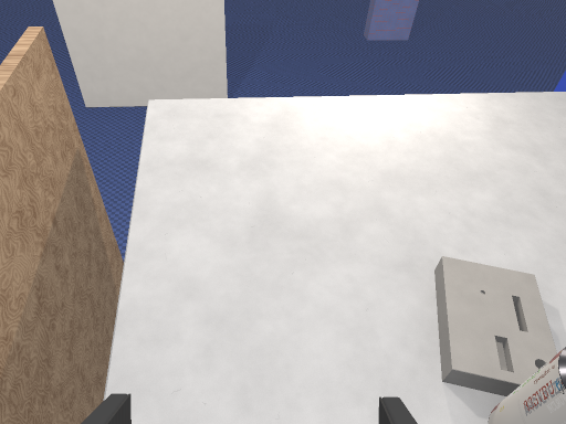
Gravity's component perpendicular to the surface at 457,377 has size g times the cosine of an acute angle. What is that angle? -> approximately 90°
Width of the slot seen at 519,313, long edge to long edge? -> approximately 0.8 centimeters
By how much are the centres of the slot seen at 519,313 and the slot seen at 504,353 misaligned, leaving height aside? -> approximately 5.5 centimeters
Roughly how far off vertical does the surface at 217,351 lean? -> approximately 90°
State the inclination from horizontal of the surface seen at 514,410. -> approximately 90°
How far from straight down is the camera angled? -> approximately 45°
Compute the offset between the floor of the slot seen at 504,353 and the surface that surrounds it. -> approximately 1.0 centimeters
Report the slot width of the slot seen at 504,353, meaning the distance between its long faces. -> approximately 1.2 centimeters
